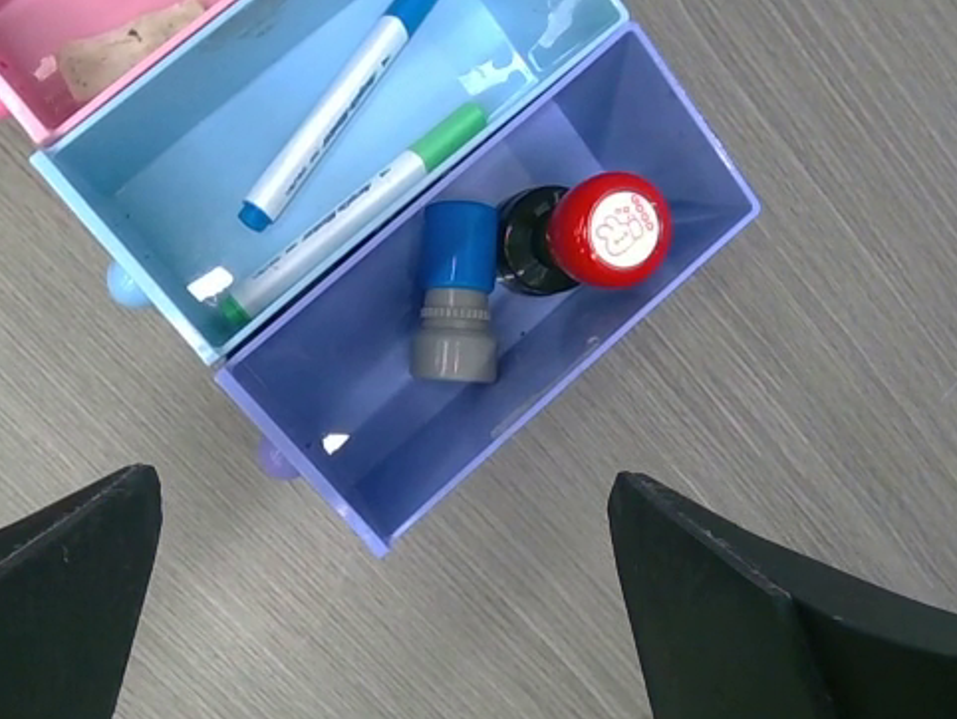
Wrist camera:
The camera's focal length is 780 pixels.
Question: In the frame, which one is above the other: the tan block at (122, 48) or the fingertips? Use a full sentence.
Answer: In the frame, the tan block at (122, 48) is above the fingertips.

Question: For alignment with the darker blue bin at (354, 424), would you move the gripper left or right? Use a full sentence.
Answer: To line up with the darker blue bin at (354, 424), the gripper must shift left.

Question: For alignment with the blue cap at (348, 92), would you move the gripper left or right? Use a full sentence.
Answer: To line up with the blue cap at (348, 92), the gripper must shift left.

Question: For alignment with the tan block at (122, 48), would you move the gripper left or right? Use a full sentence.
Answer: To line up with the tan block at (122, 48), the gripper must shift left.

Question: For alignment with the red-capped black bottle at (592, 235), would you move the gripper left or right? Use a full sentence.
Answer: To line up with the red-capped black bottle at (592, 235), the gripper must shift right.

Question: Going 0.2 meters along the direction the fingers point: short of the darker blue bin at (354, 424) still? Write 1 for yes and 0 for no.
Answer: 0

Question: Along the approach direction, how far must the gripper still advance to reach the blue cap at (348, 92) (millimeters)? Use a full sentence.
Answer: Along the gripper's pointing direction, the blue cap at (348, 92) lies ahead of the fingertips by 180 millimeters.

